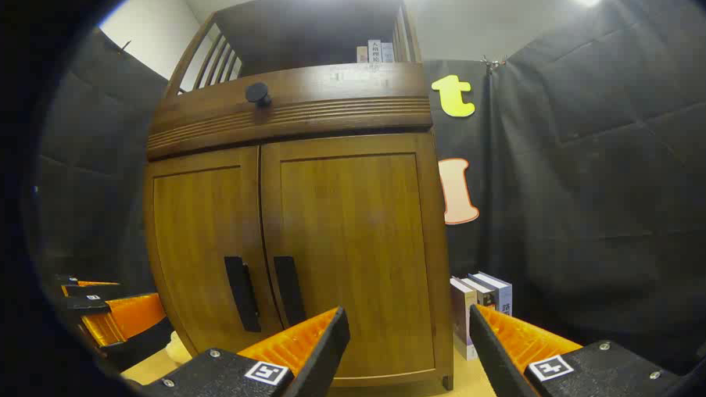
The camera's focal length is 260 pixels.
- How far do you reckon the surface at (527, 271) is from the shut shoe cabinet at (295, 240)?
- Best guess: 878 millimetres.
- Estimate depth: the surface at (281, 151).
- 380 millimetres, roughly.
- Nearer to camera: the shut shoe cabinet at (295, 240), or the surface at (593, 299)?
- That's the shut shoe cabinet at (295, 240).
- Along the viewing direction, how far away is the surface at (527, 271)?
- 758 millimetres.
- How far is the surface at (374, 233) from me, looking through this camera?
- It's roughly 365 millimetres from the lens.
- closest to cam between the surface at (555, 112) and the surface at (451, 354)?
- Should be the surface at (451, 354).
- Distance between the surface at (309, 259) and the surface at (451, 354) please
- They're about 313 millimetres apart.
